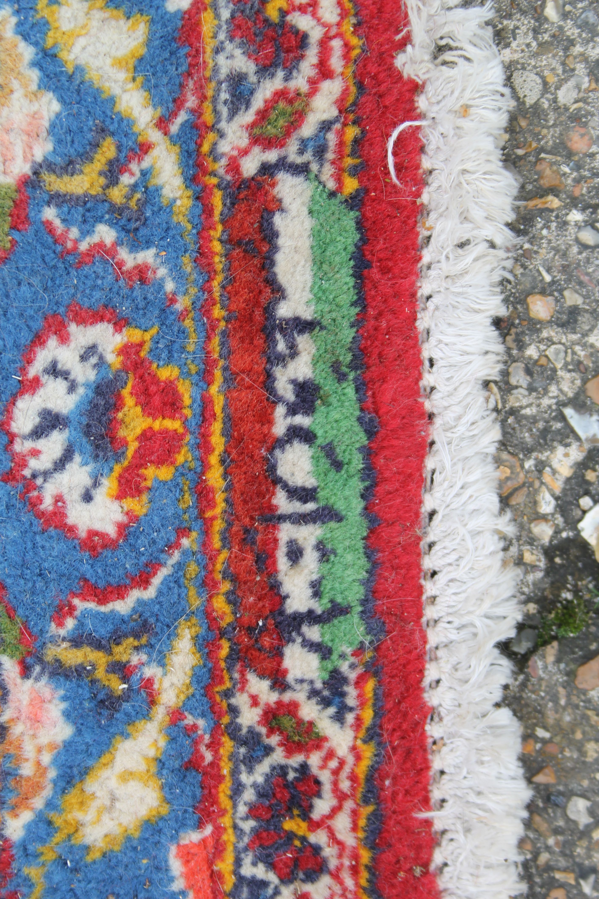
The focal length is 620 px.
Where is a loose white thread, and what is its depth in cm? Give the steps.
Pixel: (392, 142)
Endpoints: (391, 176), (408, 121)
Apparent size = √((408 − 391)² + (176 − 121)²) = 58 px
True size ≈ 2.2 cm
Distance = focal length × true size ÷ apparent size = 620 × 2.2 ÷ 58 = 23.5 cm
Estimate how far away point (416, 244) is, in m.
0.239
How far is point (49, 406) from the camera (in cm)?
24.6
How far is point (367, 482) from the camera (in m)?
0.240
